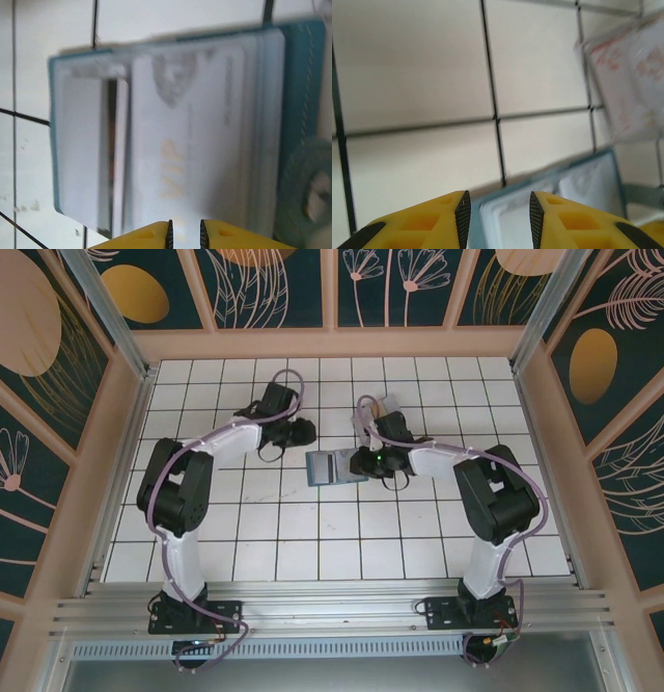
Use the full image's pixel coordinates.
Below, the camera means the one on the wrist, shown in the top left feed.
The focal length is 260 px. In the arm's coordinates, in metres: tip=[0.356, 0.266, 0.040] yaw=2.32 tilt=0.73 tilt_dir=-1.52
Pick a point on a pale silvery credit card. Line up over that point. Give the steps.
Pale silvery credit card: at (187, 130)
Spot straight below the gripper: (212, 218)
Error right in the image ~ -0.013 m
Error up in the image ~ 0.038 m
Image right, in the arm's axes = (cos(yaw), sin(yaw)) = (cos(2.32), sin(2.32)) = (-0.681, 0.732)
Image up, in the arm's axes = (-sin(yaw), cos(yaw)) = (-0.732, -0.681)
Move = error right * image right + error up * image up = -0.013 * (-0.681, 0.732) + 0.038 * (-0.732, -0.681) = (-0.019, -0.035) m
New position = tip + move = (0.356, 0.266) + (-0.019, -0.035) = (0.337, 0.231) m
Distance to move = sqrt((-0.019)**2 + (-0.035)**2) = 0.040 m
Lined up before moving (within 0.02 m)? 0.040 >= 0.02, so no
